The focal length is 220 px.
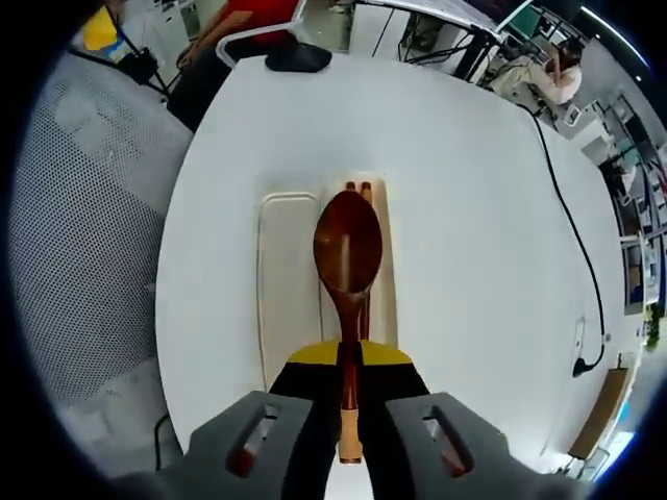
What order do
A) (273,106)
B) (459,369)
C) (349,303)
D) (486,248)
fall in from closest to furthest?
(349,303) < (459,369) < (486,248) < (273,106)

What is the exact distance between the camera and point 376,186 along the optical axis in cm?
18.2

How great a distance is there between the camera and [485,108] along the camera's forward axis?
265mm

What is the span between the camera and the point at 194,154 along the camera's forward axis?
192 mm

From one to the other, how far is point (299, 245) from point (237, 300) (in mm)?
71

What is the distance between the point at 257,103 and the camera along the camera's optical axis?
0.217 meters

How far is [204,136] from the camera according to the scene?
7.85 inches

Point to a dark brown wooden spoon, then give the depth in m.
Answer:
(347, 248), 0.122 m

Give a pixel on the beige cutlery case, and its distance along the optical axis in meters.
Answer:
[287,282], 0.170 meters

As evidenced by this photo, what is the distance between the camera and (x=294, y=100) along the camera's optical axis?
0.726ft

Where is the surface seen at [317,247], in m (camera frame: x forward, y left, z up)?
(0.124, 0.015, -0.002)

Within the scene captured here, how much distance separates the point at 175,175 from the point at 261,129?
11.8cm

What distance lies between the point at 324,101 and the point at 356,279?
0.722 ft

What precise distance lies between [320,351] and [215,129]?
258 mm

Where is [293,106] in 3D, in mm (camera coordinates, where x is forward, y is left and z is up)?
(218, 60, 162)

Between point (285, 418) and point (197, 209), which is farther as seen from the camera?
point (197, 209)

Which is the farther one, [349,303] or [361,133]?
[361,133]

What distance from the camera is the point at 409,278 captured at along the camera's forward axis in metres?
0.181

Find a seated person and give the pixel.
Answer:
(250, 15)

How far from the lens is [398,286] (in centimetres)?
17.8
